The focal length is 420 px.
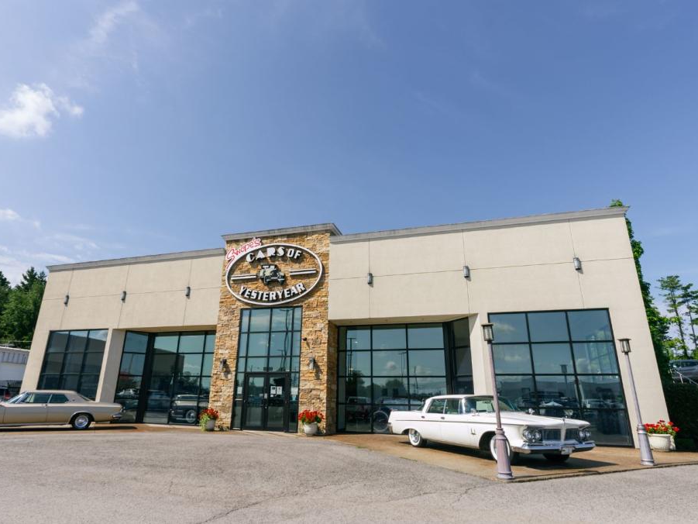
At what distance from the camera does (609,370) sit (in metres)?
15.2

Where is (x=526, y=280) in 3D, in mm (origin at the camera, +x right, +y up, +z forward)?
(6894, -718, 16535)

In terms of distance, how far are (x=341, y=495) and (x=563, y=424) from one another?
6.10 meters

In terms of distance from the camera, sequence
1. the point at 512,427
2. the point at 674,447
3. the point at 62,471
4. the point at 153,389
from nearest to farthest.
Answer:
the point at 62,471 → the point at 512,427 → the point at 674,447 → the point at 153,389

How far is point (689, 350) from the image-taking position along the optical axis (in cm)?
6847

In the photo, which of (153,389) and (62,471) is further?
(153,389)

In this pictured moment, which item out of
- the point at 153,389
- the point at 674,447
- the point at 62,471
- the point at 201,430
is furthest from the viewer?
the point at 153,389

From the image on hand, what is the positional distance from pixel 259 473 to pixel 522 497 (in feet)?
17.6

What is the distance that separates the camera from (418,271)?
1783 cm

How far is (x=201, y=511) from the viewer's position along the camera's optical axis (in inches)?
251

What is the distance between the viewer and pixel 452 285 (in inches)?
679

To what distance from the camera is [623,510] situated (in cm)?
695

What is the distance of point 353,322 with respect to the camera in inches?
738

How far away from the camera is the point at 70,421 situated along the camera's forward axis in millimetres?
15956

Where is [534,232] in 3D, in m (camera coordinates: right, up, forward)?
(7.44, 1.19, 17.04)

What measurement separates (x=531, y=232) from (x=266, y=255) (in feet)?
38.2

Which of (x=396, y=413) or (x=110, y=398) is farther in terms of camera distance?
(x=110, y=398)

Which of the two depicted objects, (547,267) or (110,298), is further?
(110,298)

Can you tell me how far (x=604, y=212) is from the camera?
16545 mm

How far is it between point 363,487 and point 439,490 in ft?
4.75

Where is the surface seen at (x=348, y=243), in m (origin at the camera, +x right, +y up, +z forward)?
(-0.04, 0.82, 19.19)

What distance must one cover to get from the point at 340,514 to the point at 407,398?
11918 millimetres

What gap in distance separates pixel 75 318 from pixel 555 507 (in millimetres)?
23352
